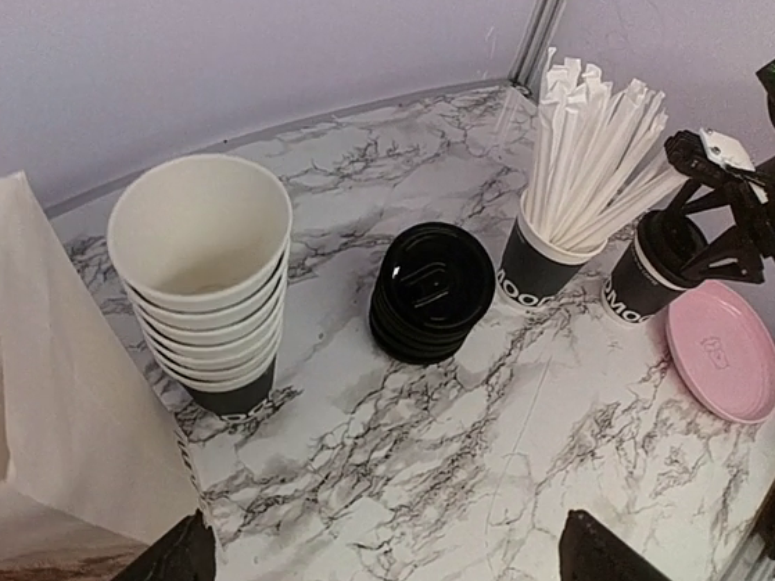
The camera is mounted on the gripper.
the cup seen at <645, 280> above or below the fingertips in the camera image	above
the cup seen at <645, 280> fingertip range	0.406 m
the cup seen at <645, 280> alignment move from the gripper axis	0.252 m to the right, then 0.063 m down
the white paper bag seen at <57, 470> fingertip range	0.090 m
